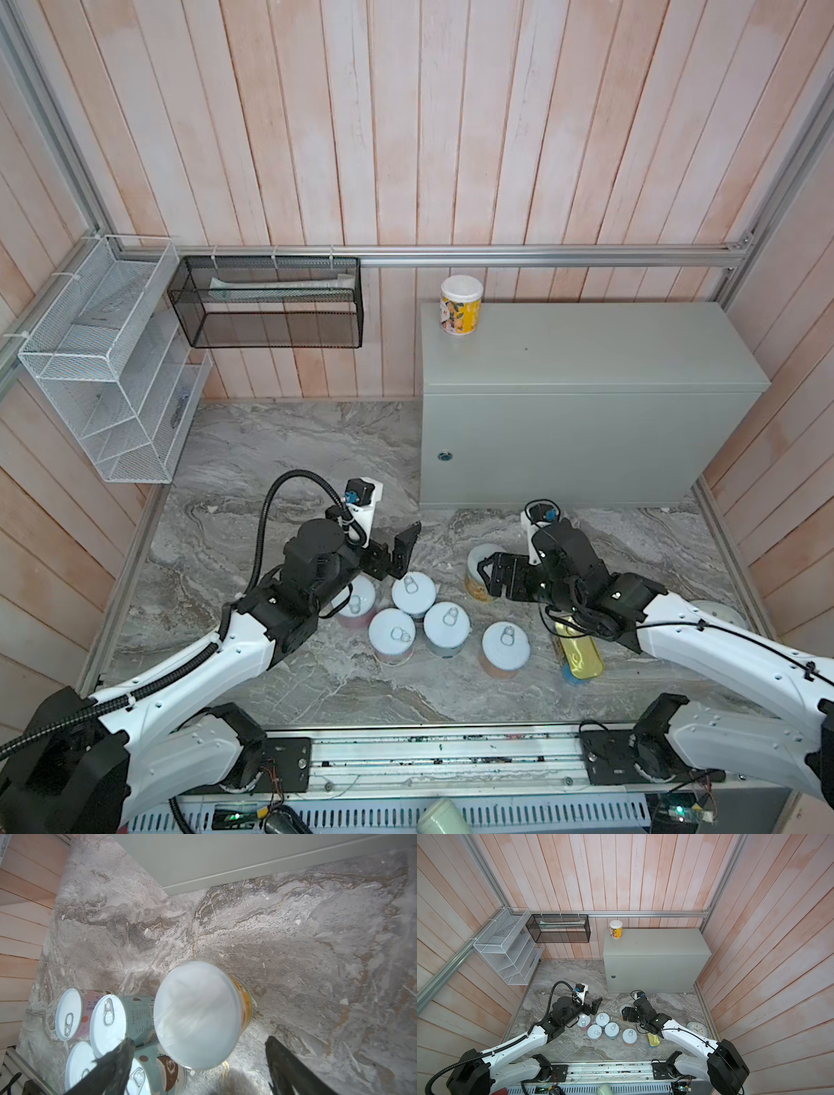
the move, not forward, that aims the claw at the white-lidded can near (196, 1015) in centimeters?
0.0 centimeters to the left, 0.6 centimeters up
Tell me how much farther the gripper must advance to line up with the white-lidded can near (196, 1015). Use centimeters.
1.9 centimeters
